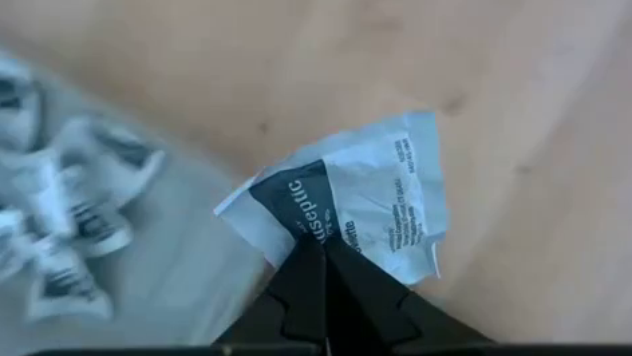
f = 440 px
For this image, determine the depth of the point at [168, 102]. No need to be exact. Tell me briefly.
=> Looks like 9 inches.
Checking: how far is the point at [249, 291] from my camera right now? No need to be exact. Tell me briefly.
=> Approximately 9 inches.
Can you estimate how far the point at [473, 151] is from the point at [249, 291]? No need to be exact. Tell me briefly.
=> Best guess: 5 inches.
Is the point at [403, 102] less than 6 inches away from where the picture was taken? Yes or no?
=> No.
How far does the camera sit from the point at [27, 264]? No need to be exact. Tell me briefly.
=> Somewhere near 9 inches.
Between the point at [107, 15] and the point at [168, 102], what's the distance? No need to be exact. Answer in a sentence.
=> It comes to 2 inches.
